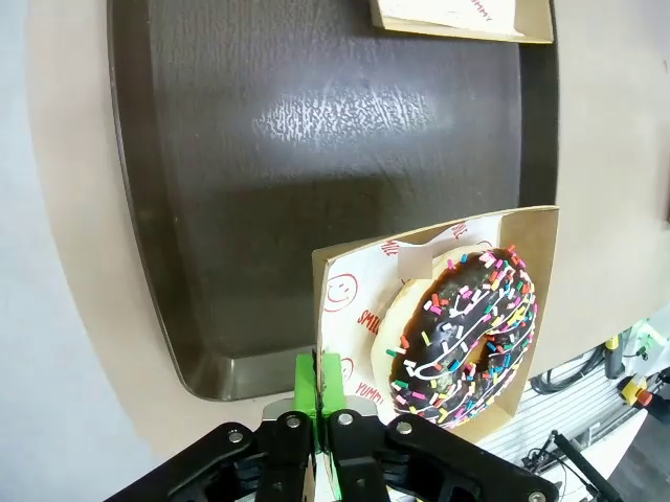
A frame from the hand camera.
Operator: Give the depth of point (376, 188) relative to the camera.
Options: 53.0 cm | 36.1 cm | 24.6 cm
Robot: 24.6 cm
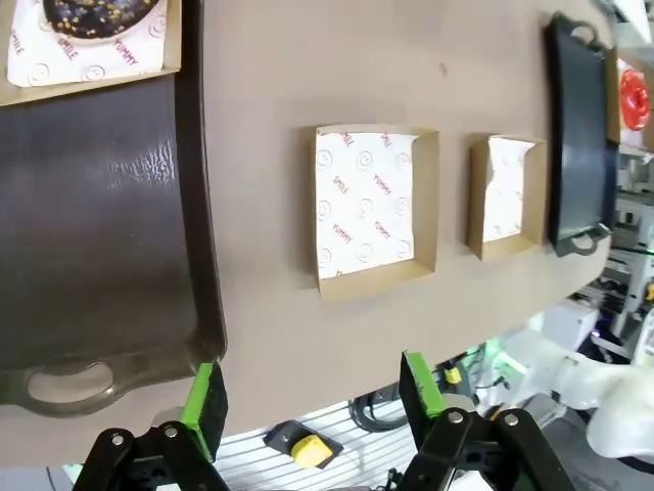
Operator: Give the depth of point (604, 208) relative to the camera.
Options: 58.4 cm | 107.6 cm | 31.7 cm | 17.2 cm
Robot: 58.4 cm
